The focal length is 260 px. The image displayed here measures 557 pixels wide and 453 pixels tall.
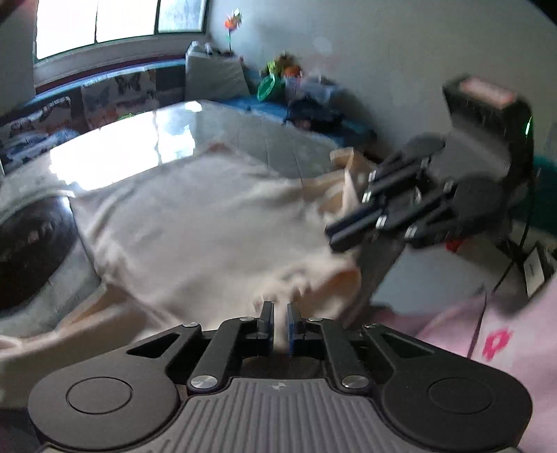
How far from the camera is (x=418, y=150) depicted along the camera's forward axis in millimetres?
208

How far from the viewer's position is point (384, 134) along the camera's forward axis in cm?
180.9

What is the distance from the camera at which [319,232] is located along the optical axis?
296 mm

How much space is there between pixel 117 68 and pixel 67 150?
2.048m

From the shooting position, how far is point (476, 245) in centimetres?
161.8

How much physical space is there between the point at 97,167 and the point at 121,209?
0.582 ft

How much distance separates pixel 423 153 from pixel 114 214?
1.146 ft

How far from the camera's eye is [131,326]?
180 millimetres

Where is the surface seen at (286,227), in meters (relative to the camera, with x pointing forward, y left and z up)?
(0.296, -0.007, 0.020)

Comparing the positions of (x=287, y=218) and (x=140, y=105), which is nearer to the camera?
(x=287, y=218)

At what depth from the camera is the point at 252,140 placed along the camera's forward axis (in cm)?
49.4

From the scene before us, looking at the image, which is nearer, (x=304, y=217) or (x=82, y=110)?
(x=304, y=217)

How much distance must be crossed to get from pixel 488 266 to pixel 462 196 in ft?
6.428

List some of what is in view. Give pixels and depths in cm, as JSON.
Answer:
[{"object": "glossy worktop", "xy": [115, 146], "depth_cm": 42.7}, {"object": "cream shirt", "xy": [208, 223], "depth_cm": 28.6}]

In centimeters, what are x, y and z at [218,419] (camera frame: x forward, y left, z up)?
(4.9, 1.4, -4.0)

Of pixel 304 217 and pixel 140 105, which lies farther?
pixel 140 105

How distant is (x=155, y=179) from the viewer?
336 mm

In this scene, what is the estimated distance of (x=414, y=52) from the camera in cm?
129.4
